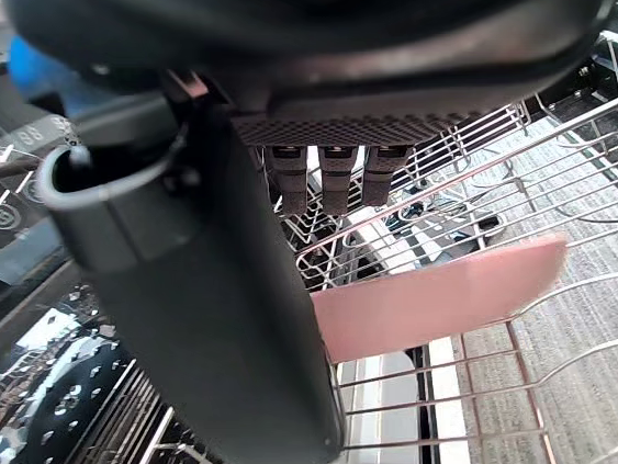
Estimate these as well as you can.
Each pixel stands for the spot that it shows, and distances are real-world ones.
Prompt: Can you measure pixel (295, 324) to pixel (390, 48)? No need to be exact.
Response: 2 in

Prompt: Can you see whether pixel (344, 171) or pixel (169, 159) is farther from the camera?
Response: pixel (344, 171)

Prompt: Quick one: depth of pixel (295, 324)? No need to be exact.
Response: 3 in

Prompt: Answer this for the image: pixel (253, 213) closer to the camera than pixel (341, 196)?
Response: yes

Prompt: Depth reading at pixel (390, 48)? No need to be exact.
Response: 2 in

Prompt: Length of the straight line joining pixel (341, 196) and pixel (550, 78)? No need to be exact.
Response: 4 in

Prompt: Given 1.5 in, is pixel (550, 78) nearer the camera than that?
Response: no

